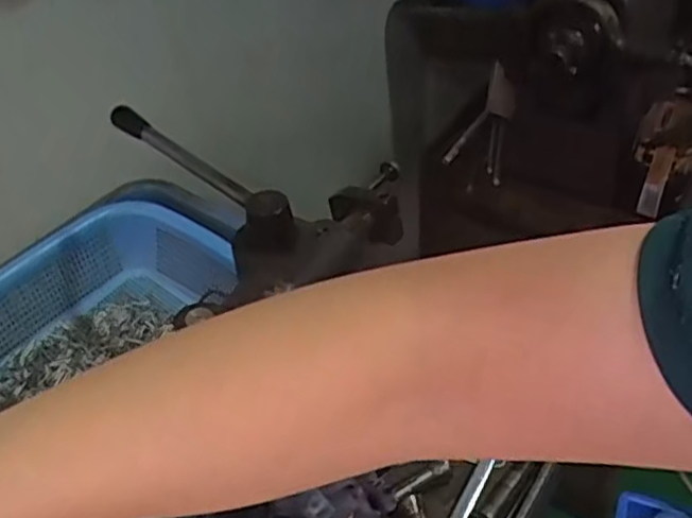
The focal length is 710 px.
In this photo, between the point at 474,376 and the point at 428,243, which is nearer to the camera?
the point at 474,376

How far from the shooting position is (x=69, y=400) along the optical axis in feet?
0.73

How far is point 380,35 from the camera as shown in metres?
1.31

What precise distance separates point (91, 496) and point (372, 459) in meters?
0.09

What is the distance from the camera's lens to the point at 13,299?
2.245 ft

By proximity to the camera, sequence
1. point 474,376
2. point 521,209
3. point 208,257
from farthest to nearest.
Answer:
point 521,209, point 208,257, point 474,376

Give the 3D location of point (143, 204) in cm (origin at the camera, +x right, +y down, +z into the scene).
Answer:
(-21.6, -5.8, 75.7)

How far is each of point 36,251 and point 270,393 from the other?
0.55m

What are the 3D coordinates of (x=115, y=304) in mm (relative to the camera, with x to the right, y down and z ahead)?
(-249, 49, 765)

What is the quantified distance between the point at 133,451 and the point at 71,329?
0.55 m

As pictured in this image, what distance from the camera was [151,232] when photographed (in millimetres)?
748

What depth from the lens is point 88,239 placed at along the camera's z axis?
727 millimetres

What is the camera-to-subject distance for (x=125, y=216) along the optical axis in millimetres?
732

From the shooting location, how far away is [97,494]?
22.5 centimetres

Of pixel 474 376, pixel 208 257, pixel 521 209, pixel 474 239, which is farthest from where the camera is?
pixel 474 239

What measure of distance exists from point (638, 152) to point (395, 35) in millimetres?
629

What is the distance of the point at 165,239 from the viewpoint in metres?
0.75

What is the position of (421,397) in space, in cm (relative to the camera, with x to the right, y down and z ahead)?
(2.4, 4.4, 22.3)

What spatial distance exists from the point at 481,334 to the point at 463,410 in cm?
2.8

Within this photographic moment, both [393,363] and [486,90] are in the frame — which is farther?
[486,90]

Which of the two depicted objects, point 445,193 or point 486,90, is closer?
point 445,193

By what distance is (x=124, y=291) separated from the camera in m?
0.78

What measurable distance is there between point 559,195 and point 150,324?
19.92 inches
